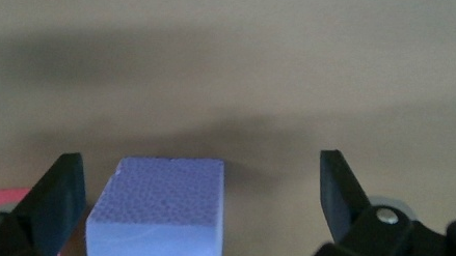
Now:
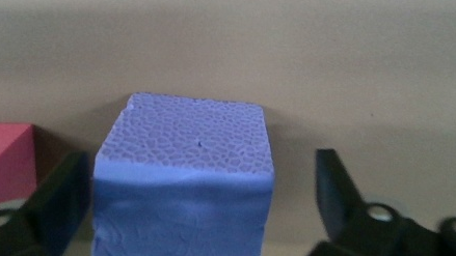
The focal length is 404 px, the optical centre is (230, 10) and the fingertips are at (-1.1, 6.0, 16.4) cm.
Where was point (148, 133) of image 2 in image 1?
[127, 195]
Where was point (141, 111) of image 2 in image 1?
[126, 175]
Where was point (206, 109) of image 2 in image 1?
[177, 168]
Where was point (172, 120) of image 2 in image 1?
[148, 181]
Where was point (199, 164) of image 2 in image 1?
[160, 220]
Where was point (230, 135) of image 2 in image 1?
[189, 191]
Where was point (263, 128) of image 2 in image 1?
[218, 182]
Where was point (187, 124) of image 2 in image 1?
[159, 184]
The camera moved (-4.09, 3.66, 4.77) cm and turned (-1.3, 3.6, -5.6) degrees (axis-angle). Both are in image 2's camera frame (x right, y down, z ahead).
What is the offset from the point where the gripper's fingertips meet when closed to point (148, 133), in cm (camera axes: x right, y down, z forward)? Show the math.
In image 1: (127, 195)
Lens distortion: small
With the camera's turn undone = (127, 195) rotated by (1.3, -3.6, 5.6) degrees = (83, 175)
Parallax in x = 83 - 148 = -65 px
Pixels from centre = 83 - 230 = -147 px
Depth = (focal length × move right - pixels from centre × move ahead) / parallax = (404 × (-4.09) - (-147) × 4.77) / (-65) = (-1652.36 - (-701.19)) / (-65) = -951.17 / (-65) = 14.6 cm
Right of the camera = (x - centre x) × depth / focal length = (148 - 230) × 14.6 / 404 = -3.0 cm
Down from the camera = (y - centre y) × depth / focal length = (133 - 10) × 14.6 / 404 = 4.4 cm
Offset = (right, down, depth) - fingertips = (-3.0, 4.4, 14.6) - (-1.1, 6.0, 16.4) = (-1.9, -1.6, -1.8) cm
Between the fingers? maybe
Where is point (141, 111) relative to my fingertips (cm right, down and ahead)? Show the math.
In image 1: (126, 175)
Lens distortion: small
With the camera's turn undone = (126, 175) rotated by (1.3, -3.6, 5.6) degrees = (84, 155)
Parallax in x = 84 - 141 = -57 px
Pixels from centre = 84 - 230 = -146 px
Depth = (focal length × move right - pixels from centre × move ahead) / parallax = (404 × (-4.09) - (-146) × 4.77) / (-57) = (-1652.36 - (-696.42)) / (-57) = -955.94 / (-57) = 16.8 cm
Right of the camera = (x - centre x) × depth / focal length = (141 - 230) × 16.8 / 404 = -3.7 cm
Down from the camera = (y - centre y) × depth / focal length = (111 - 10) × 16.8 / 404 = 4.2 cm
Offset = (right, down, depth) - fingertips = (-3.7, 4.2, 16.8) - (-1.1, 6.0, 16.4) = (-2.6, -1.8, 0.4) cm
Between the fingers? maybe
